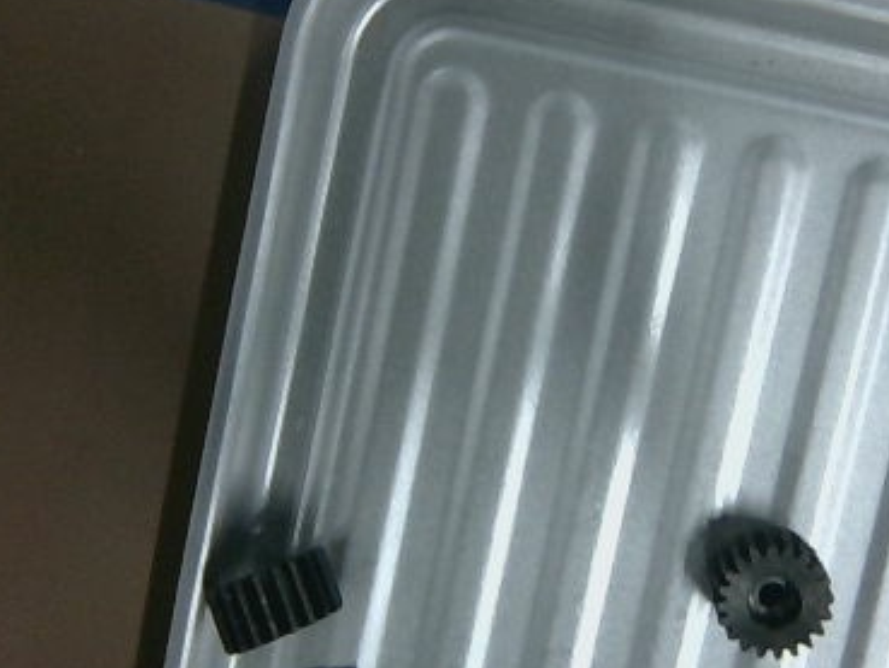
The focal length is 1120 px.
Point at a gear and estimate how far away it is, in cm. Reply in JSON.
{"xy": [772, 594], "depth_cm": 20.9}
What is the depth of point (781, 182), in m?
0.210
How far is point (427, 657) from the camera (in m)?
0.217
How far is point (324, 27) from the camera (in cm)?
19.8
